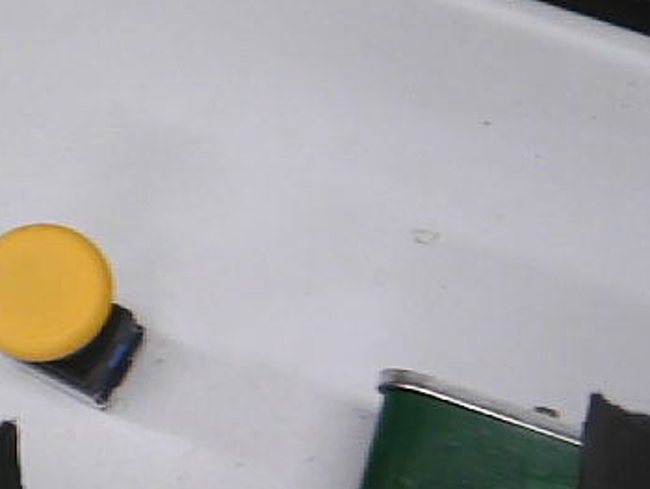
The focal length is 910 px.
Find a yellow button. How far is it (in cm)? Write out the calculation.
Location: (41, 287)
Opposite edges: (40, 224), (40, 359)
Size in the image = 359 - 224 = 135 px
Physical size: about 3.8 cm
Distance from the camera = focal length * physical size / size in the image = 910 * 3.8 / 135 = 25.6 cm
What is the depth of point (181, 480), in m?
0.301
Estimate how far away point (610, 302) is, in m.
0.333
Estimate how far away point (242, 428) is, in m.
0.308
